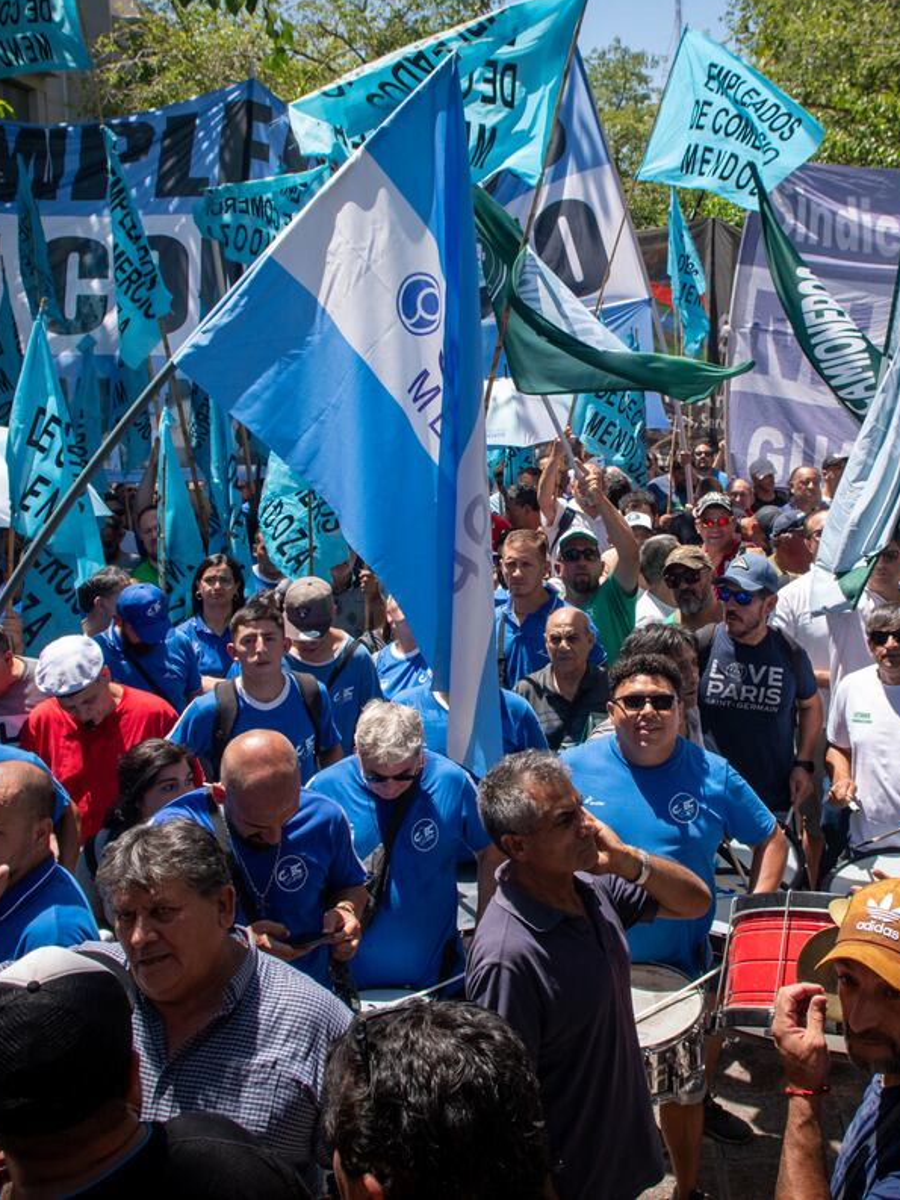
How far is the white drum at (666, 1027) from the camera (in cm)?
396.1
